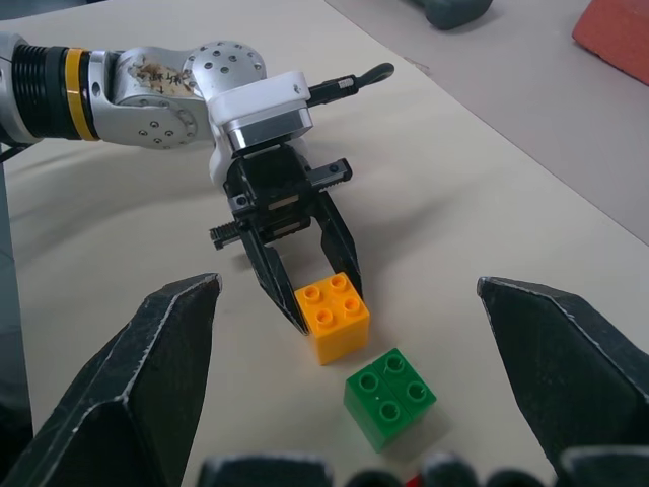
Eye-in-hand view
Distance of point (67, 309) from the lens? Say it as you would aloud.
=> Two hundred fifty-two millimetres
Tell me the distance from the viewpoint to point (287, 314). Say it as you would aloud.
=> Two hundred nineteen millimetres
What's farther from the viewpoint: point (104, 89) or point (147, 352)?
=> Point (104, 89)
